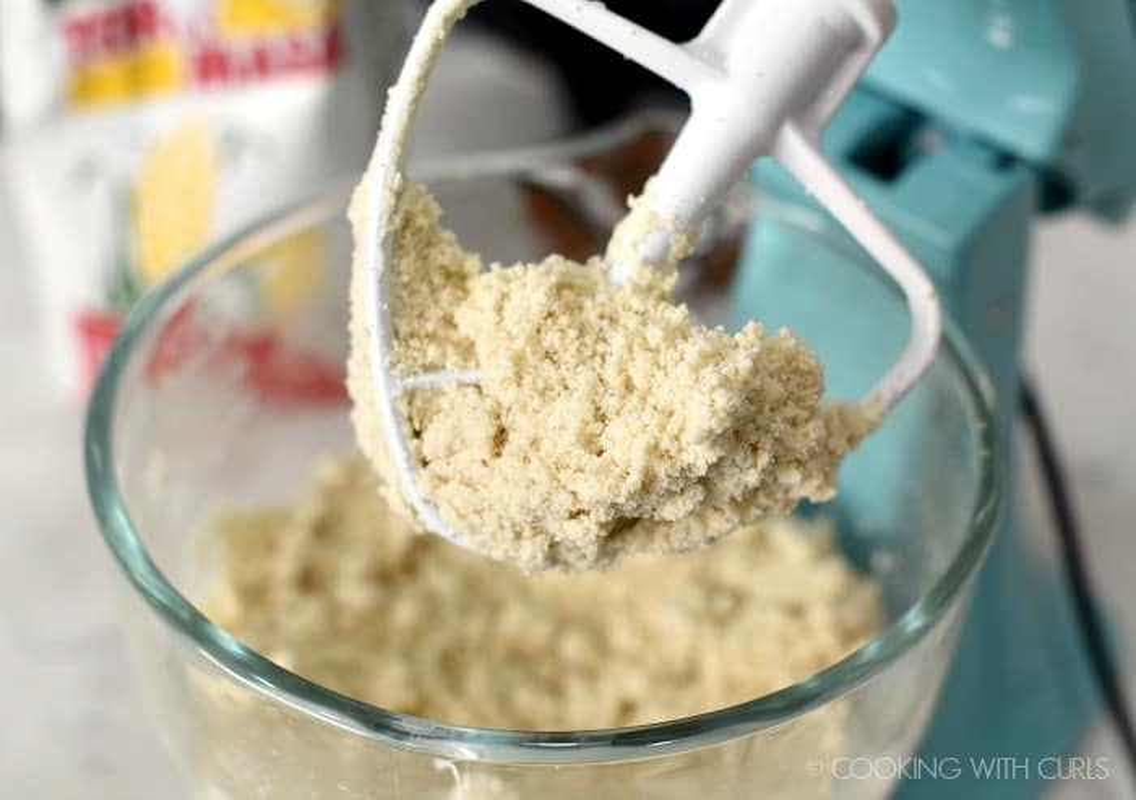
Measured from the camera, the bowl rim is 477 mm away.
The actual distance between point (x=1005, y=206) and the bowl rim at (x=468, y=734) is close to 230 mm.
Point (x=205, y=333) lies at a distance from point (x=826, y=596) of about 202 mm.
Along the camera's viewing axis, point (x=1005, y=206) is 594 mm out.
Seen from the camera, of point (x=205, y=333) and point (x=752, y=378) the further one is point (x=205, y=333).
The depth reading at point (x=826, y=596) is 620 mm.
